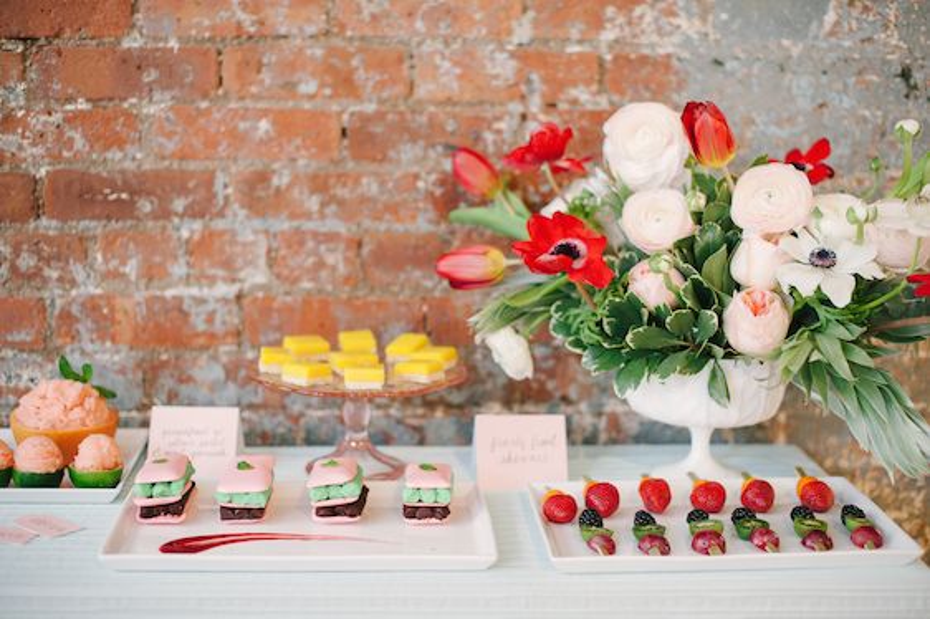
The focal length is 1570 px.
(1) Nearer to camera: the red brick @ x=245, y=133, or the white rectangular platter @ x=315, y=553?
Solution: white rectangular platter
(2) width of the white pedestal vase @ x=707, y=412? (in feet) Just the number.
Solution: 0.5
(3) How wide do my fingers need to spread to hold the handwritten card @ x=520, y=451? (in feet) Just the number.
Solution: 0.3
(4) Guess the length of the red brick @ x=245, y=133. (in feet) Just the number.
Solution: 0.7
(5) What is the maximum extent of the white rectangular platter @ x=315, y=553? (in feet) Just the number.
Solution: 1.2
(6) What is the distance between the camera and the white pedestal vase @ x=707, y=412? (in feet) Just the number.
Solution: 5.3
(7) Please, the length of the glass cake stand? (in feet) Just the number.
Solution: 0.7
